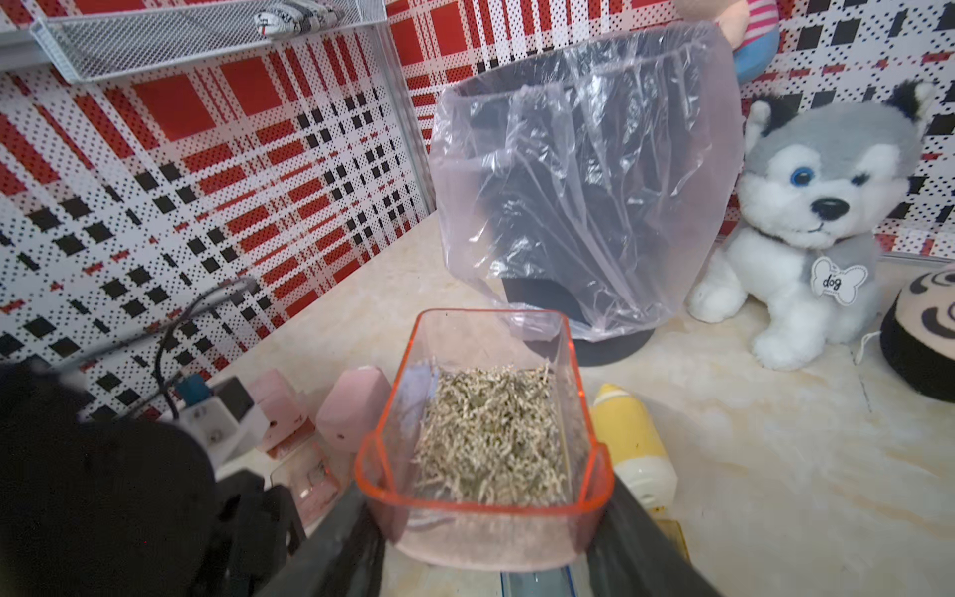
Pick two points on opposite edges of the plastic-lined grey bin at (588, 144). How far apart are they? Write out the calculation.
True size ≈ 23.8 cm
Opposite edges: (441, 231), (736, 174)
Apparent size = √((736 - 441)² + (231 - 174)²) = 300 px
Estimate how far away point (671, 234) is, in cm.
26.1
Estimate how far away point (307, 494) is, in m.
0.36
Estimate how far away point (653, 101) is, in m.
0.22
